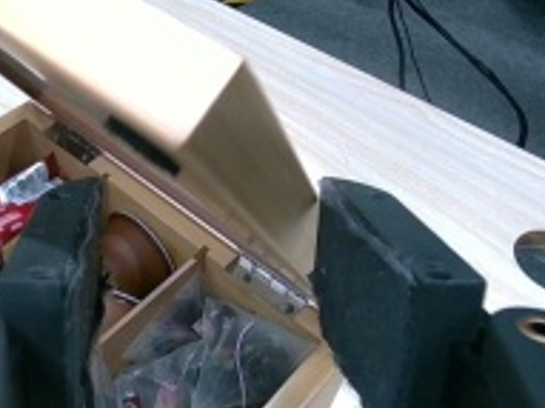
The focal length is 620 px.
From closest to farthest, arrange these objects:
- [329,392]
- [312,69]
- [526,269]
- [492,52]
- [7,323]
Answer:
[7,323], [329,392], [526,269], [312,69], [492,52]

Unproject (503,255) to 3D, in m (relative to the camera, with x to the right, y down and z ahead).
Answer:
(0.140, 0.032, 0.420)

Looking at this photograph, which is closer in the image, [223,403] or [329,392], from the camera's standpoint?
[223,403]

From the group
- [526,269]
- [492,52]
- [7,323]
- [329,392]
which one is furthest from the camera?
[492,52]

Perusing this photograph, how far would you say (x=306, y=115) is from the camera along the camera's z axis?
1.594ft

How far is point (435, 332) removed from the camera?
7.6 centimetres

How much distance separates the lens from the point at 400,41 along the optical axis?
1707mm

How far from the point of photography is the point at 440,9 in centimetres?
182.8

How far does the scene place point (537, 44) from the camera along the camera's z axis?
5.787 ft

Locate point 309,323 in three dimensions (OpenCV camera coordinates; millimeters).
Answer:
(15, 52, 277)

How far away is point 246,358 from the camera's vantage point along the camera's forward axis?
27.4cm

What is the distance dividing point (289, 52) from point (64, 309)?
19.39 inches

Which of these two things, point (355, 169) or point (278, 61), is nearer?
point (355, 169)

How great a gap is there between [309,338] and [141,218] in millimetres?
103

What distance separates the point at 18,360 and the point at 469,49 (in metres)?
1.779

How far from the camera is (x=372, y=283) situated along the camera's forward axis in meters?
0.083

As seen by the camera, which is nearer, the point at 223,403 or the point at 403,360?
the point at 403,360

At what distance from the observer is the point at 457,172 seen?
465 mm

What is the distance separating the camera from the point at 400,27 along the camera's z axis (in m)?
1.747

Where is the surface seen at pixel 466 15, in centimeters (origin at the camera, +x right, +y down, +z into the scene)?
(52.4, -52.3, 182.6)

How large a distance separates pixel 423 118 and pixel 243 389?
30.2 cm

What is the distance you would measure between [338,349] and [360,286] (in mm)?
13

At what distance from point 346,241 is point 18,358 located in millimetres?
47
